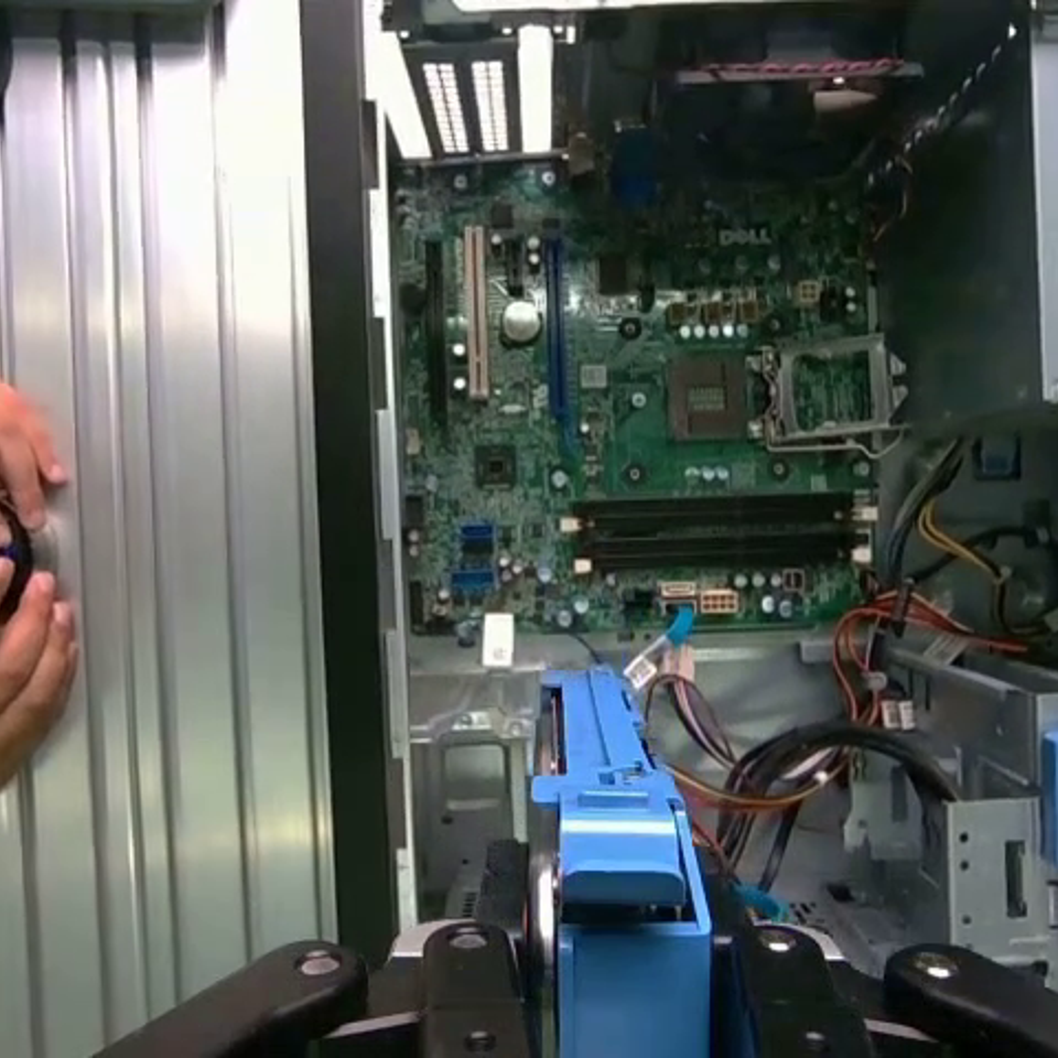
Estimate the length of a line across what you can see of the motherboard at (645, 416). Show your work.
True size ≈ 21.7 cm
Edge pixels: (645, 208), (645, 629)
Size in pixels = 629 - 208 = 421 px
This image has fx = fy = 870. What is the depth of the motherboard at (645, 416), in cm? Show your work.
Depth = focal length × true size / size in pixels = 870 × 21.7 / 421 = 44.8 cm
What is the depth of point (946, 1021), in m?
0.098
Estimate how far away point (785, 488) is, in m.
0.450
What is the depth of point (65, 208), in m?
0.464
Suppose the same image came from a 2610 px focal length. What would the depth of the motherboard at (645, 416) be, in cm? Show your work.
Depth = focal length × true size / size in pixels = 2610 × 21.7 / 421 = 134.5 cm
